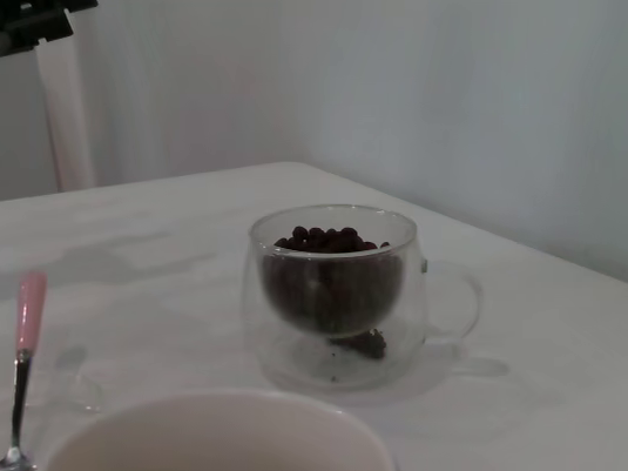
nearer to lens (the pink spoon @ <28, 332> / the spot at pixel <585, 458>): The spot at pixel <585, 458>
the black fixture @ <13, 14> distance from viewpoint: 411 millimeters
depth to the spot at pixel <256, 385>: 361 millimeters
